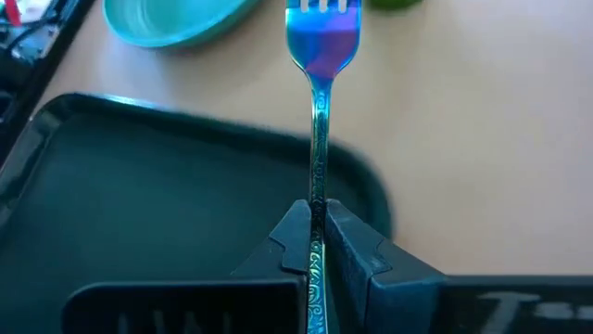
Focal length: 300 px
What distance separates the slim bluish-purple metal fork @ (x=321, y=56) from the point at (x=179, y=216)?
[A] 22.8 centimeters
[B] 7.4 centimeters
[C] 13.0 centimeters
[A]
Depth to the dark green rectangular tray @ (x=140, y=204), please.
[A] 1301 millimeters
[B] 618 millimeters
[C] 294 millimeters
[C]
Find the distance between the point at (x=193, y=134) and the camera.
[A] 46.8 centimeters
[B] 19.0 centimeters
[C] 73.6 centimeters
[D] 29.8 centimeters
[D]
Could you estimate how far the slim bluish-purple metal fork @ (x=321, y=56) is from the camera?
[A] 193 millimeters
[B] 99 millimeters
[B]
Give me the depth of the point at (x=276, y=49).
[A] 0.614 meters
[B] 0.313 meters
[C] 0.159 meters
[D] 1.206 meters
[B]
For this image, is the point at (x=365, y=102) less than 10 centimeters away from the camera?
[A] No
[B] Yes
[A]
